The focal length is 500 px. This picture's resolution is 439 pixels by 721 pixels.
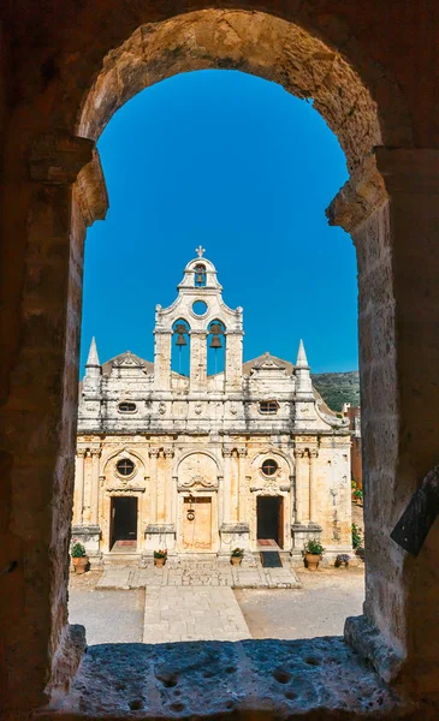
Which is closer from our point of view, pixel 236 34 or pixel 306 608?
pixel 236 34

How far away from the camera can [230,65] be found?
3062 mm

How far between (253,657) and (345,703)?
0.54 m

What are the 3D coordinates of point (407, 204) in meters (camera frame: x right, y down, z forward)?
(0.90, -0.75, 2.42)

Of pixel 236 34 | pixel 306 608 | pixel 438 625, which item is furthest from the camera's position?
pixel 306 608

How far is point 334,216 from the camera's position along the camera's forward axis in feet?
9.70

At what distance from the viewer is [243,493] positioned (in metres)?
19.9

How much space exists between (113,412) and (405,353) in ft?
61.8

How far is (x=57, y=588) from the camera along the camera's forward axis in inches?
87.0

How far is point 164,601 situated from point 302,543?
6.60 metres

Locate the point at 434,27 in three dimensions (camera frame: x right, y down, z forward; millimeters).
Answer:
(1090, -1690, 2553)

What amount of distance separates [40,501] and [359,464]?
1147 inches

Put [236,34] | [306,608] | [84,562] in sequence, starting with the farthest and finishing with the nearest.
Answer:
[84,562] > [306,608] > [236,34]

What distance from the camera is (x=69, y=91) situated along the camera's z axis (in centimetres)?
238

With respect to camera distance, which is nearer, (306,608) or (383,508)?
(383,508)

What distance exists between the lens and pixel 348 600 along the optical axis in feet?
51.2

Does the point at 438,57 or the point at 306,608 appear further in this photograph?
the point at 306,608

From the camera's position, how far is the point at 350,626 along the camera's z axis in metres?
2.71

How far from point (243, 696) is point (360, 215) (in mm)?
2434

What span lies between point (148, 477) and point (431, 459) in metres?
18.5

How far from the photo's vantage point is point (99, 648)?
267cm

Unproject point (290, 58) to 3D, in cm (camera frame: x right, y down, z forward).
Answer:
(39, -168, 279)

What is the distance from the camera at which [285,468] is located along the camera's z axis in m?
20.3
